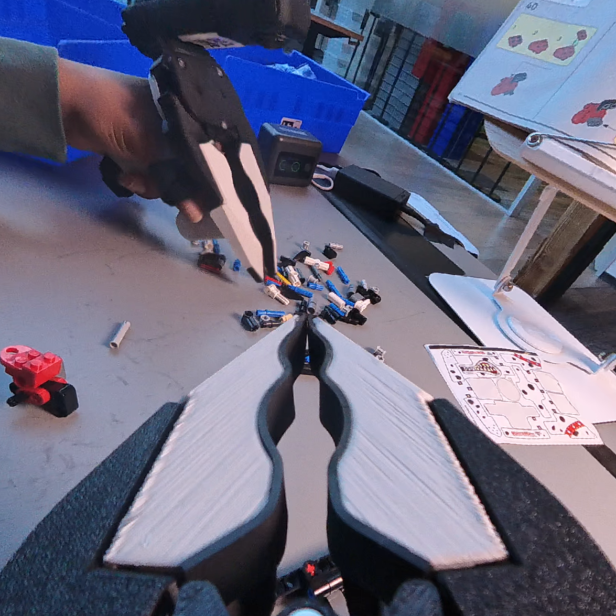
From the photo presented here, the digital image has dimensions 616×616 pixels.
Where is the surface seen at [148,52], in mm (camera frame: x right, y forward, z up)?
(-108, 314, 169)

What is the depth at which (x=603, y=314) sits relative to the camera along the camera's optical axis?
9.108ft

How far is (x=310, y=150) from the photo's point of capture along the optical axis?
0.561 metres

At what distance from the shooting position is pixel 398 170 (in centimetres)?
391.5

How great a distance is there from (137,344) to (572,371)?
410 mm

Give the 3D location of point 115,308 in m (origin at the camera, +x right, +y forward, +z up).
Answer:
(-0.129, 0.285, -0.003)

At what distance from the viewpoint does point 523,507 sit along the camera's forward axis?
6.8 cm

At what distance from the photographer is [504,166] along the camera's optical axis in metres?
4.980

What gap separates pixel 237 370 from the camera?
10.6 cm

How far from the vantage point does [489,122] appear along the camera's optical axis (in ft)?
1.429

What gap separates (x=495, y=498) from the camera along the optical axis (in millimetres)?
69

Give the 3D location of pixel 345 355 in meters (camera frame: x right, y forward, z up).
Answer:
(0.010, 0.112, -0.014)

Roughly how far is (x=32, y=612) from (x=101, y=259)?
0.995ft

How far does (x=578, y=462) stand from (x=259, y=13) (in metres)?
0.376

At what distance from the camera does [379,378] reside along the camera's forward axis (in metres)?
0.102
